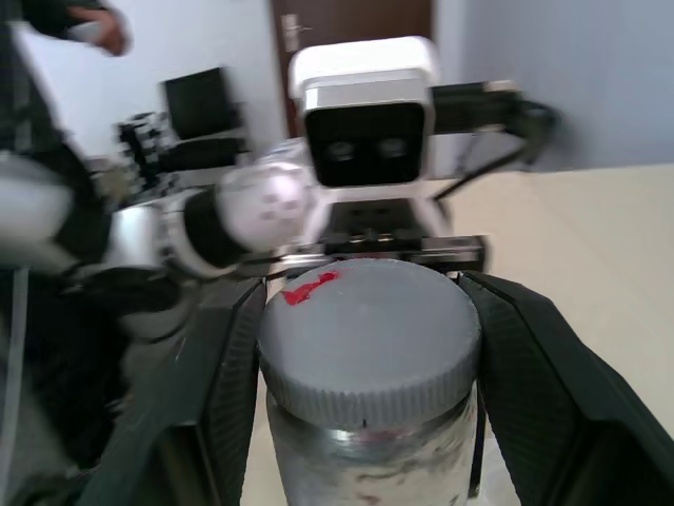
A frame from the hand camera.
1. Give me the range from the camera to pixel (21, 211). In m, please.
Around 0.257 metres.
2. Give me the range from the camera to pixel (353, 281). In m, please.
Around 0.097 metres.
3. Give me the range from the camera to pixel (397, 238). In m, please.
Around 0.157 metres.
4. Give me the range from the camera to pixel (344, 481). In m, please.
Around 0.079 metres.
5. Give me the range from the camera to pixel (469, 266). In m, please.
Around 0.156 metres.
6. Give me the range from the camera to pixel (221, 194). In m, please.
Around 0.276 metres.
